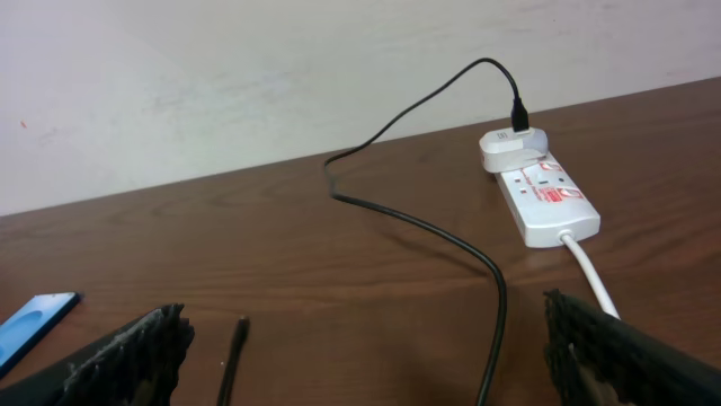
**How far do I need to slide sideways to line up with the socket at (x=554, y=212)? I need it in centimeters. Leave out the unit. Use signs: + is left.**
-17.7

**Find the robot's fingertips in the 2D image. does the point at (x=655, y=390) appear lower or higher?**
lower

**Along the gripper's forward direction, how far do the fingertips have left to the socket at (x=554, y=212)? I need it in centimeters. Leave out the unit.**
22.4

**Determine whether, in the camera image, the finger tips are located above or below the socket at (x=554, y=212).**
below

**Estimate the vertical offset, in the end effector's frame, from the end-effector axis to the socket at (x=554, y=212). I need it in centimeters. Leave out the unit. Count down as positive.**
7.5

